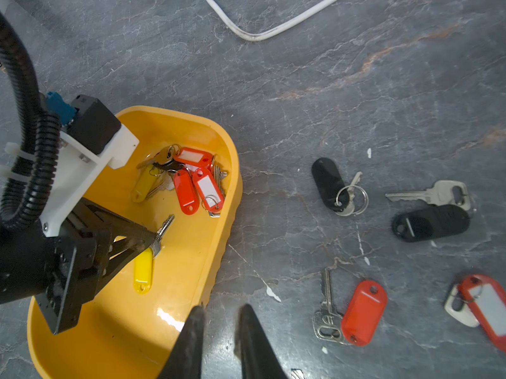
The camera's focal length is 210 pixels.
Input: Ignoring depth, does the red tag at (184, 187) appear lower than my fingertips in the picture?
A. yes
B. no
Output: B. no
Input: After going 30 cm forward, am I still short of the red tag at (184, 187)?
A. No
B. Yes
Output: A. No
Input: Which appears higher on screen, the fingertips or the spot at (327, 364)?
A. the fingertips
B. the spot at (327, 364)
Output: A. the fingertips
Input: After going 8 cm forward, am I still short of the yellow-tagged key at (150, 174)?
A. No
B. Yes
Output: B. Yes
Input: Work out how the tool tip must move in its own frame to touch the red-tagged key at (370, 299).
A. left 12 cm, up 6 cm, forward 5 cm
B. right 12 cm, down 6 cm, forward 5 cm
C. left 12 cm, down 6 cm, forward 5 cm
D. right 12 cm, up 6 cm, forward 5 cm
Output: B. right 12 cm, down 6 cm, forward 5 cm
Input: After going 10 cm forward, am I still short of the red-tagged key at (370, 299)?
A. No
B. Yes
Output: A. No
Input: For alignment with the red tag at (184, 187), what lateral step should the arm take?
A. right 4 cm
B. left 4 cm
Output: B. left 4 cm
